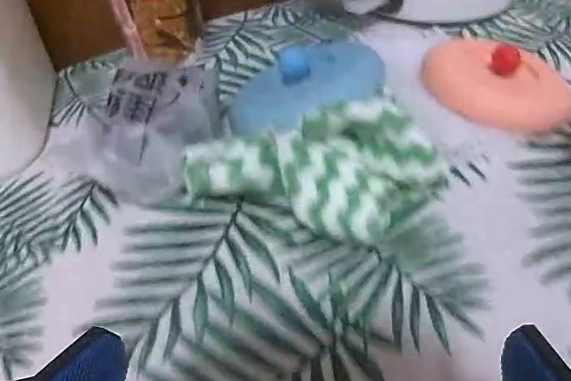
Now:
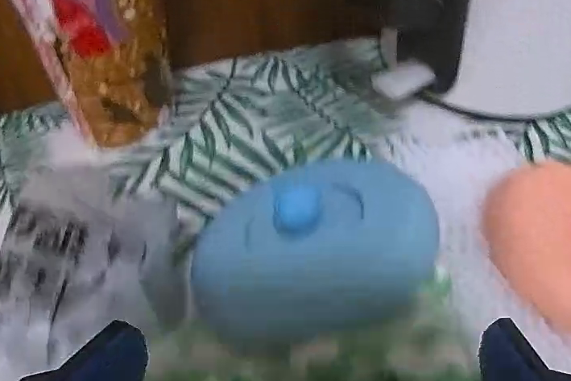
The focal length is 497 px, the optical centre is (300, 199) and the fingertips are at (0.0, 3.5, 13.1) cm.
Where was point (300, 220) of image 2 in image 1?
[295, 71]
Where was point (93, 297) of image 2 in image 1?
[172, 107]
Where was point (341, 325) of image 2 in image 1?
[323, 108]
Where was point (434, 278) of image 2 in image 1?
[382, 91]
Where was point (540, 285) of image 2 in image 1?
[461, 100]
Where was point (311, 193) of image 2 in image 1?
[302, 57]
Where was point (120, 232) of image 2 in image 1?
[187, 74]
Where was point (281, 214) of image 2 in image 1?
[284, 67]
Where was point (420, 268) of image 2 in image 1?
[372, 83]
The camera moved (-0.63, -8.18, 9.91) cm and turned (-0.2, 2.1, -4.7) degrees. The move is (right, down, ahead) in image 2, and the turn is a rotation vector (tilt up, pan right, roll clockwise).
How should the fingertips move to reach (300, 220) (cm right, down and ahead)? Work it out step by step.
In image 1: (295, 71)
Lens distortion: small
With the camera's turn undone = (295, 71) rotated by (0.2, -2.1, 4.7) degrees = (287, 68)
Disparity in y = 68 − 220 = -152 px
Pixels from centre = 68 − 199 = -131 px
Depth = (focal length × move down − pixels from centre × move ahead) ÷ disparity = (497 × (-8.18) − (-131) × 9.91) ÷ (-152) = (-4065.46 − (-1298.21)) ÷ (-152) = -2767.25 ÷ (-152) = 18.2 cm
Right of the camera = (x − centre x) × depth ÷ focal length = (300 − 300) × 18.2 ÷ 497 = 0.0 cm
Down from the camera = (y − centre y) × depth ÷ focal length = (220 − 199) × 18.2 ÷ 497 = 0.8 cm
From the fingertips = (right, down, depth) − fingertips = (0.0, 0.8, 18.2) − (0.0, 3.5, 13.1) = (0.0, -2.7, 5.1) cm
Between the fingers? no
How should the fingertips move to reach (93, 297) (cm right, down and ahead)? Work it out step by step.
In image 1: (172, 107)
Lens distortion: noticeable, but triangulation still works here
With the camera's turn undone = (172, 107) rotated by (0.2, -2.1, 4.7) degrees = (160, 93)
Disparity in y = 93 − 297 = -204 px
Pixels from centre = 93 − 199 = -106 px
Depth = (focal length × move down − pixels from centre × move ahead) ÷ disparity = (497 × (-8.18) − (-106) × 9.91) ÷ (-204) = (-4065.46 − (-1050.46)) ÷ (-204) = -3015 ÷ (-204) = 14.8 cm
Right of the camera ≈ -6.7 cm
Down from the camera ≈ 3.2 cm
From the fingertips = (right, down, depth) − fingertips = (-6.7, 3.2, 14.8) − (0.0, 3.5, 13.1) = (-6.7, -0.3, 1.7) cm
Between the fingers? no
